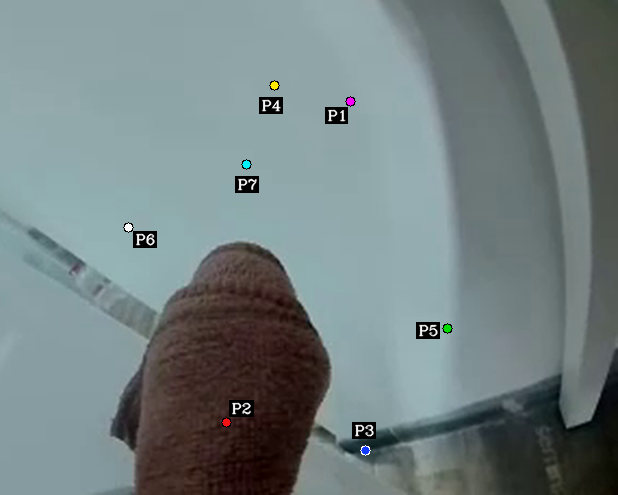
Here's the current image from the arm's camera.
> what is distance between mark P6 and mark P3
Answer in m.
Approx. 0.682 meters.
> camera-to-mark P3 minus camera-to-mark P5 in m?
Approx. 0.256 meters.
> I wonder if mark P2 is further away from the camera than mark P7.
No.
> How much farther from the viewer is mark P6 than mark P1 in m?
Approx. 0.043 meters.
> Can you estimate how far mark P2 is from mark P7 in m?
Approx. 0.237 meters.
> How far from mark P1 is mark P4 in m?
Approx. 0.055 meters.
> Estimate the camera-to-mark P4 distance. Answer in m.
Approx. 0.237 meters.
